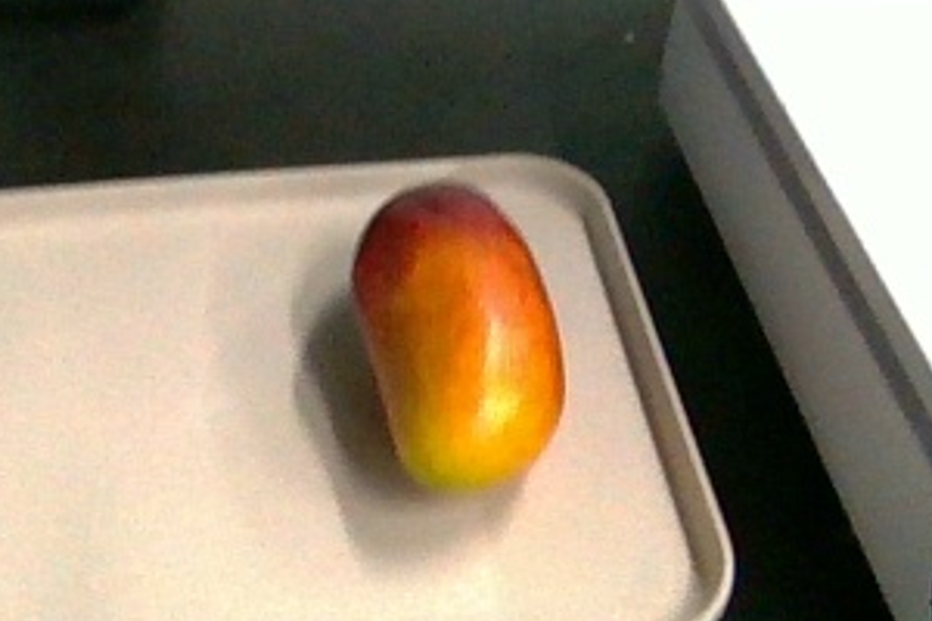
Where along the depth axis is the beige tray, counting from the camera? I need it in centimeters. Answer in a sentence.
From where the picture was taken, the beige tray is about 43.0 centimetres away.

Judging by the image, how wide do you think the fruit is? I need it in centimeters. Answer in a sentence.
The breadth of the fruit is about 5.7 centimetres.

Straight-line distance, the fruit at (455, 312) to the beige tray at (97, 395)? I need it in centimeters. Answer in a sentence.
The distance from the fruit at (455, 312) to the beige tray at (97, 395) is 13.3 centimetres.

